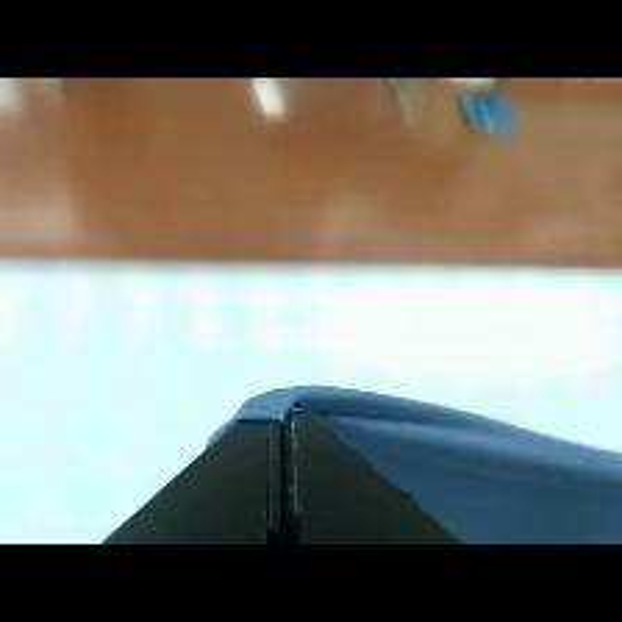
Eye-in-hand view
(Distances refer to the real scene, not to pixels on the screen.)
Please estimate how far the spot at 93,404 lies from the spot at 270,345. about 0.210 meters
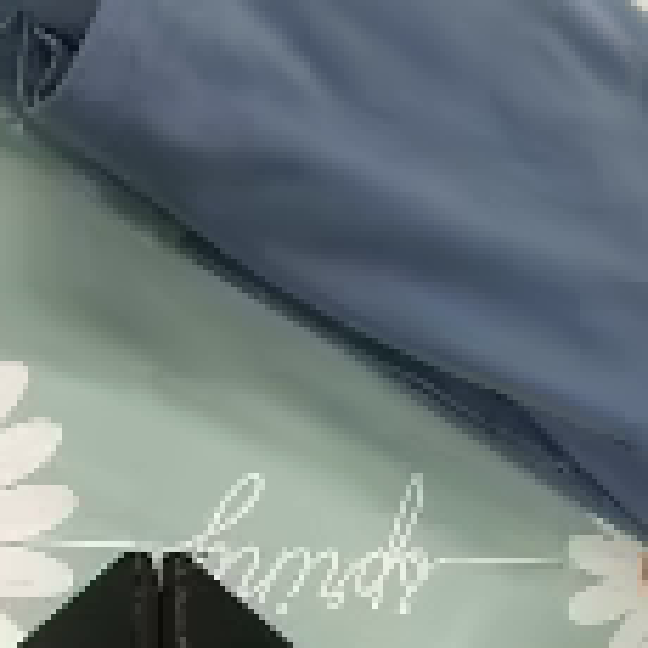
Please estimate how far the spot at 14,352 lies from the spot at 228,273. about 0.076 meters
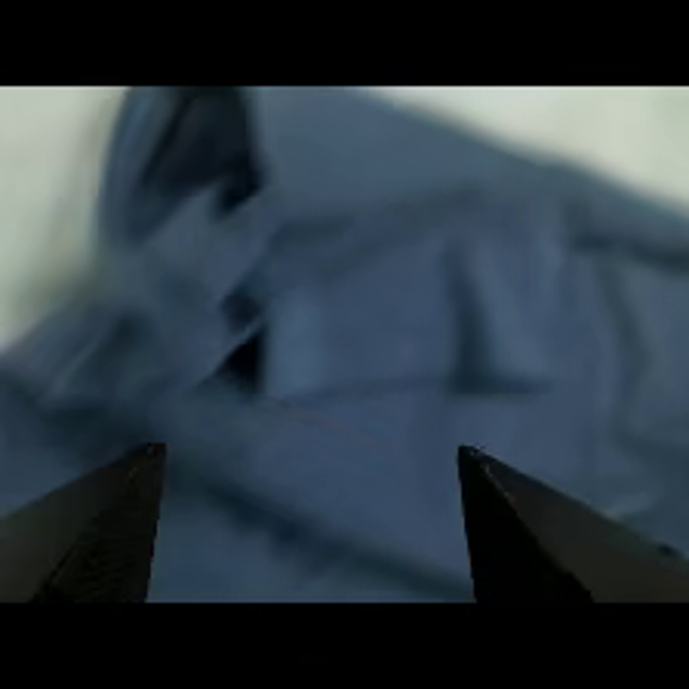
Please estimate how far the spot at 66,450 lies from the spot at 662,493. about 0.329 meters
